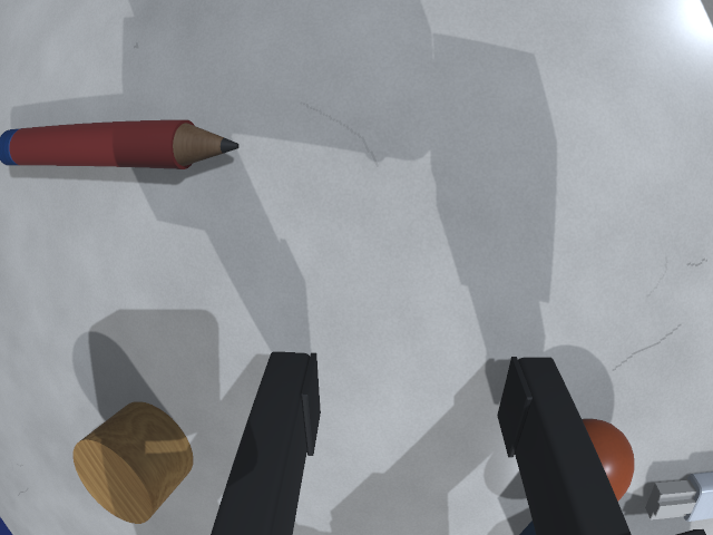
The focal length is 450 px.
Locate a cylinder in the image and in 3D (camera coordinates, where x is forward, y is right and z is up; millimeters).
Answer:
(134, 461), at (126, -74, -64)

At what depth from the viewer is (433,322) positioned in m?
0.122

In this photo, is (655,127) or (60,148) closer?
(655,127)

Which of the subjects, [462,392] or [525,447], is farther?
[462,392]

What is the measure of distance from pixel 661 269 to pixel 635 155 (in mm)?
32

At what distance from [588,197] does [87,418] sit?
0.679ft

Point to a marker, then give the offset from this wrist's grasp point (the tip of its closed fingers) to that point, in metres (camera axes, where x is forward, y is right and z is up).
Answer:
[113,145], offset (-0.001, -0.088, 0.068)

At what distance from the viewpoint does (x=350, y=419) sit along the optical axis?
0.135 m

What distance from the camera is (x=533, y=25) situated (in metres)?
0.098

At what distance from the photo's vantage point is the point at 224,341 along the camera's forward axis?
139mm

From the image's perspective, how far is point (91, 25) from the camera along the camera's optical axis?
0.126 meters

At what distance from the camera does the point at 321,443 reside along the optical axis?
0.457 ft

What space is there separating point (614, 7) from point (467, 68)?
4.6cm

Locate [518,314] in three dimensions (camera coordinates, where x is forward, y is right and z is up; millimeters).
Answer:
(116, 44, -13)

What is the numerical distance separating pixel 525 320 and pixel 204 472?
13.0cm

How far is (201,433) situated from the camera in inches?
5.92

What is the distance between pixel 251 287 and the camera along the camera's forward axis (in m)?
0.132

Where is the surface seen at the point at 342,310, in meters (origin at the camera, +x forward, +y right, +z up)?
(0.127, -0.004, -0.012)
